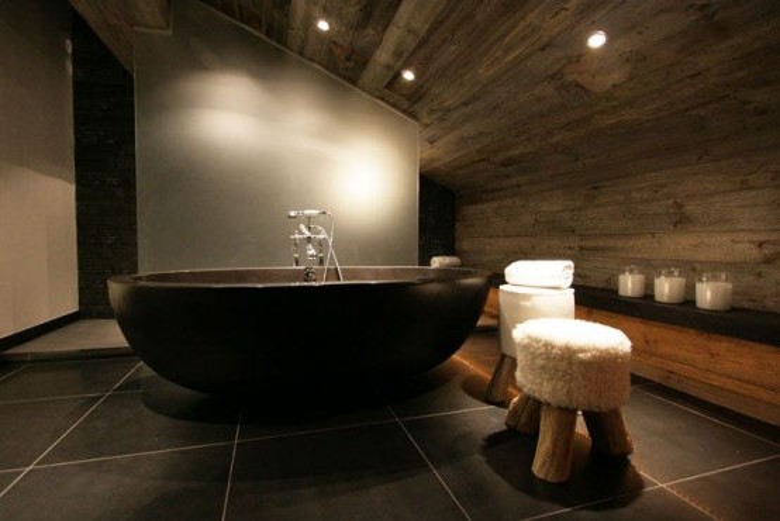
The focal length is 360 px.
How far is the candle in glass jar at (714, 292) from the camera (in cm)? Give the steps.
Endpoints: (714, 272), (714, 311)
Actual size ≈ 18.3 cm
Size in the image = 311 − 272 = 39 px
Depth = focal length × actual size ÷ size in the image = 360 × 18.3 ÷ 39 = 168.9 cm
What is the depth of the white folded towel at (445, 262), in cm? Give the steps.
Endpoints: (430, 261), (461, 261)
Actual size ≈ 35.3 cm
Size in the image = 461 − 430 = 31 px
Depth = focal length × actual size ÷ size in the image = 360 × 35.3 ÷ 31 = 409.9 cm
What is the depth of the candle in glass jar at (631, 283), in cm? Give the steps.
Endpoints: (631, 265), (631, 298)
Actual size ≈ 19.2 cm
Size in the image = 298 − 265 = 33 px
Depth = focal length × actual size ÷ size in the image = 360 × 19.2 ÷ 33 = 209.5 cm
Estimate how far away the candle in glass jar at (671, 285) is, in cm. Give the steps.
Endpoints: (670, 267), (670, 304)
Actual size ≈ 18.8 cm
Size in the image = 304 − 267 = 37 px
Depth = focal length × actual size ÷ size in the image = 360 × 18.8 ÷ 37 = 182.9 cm
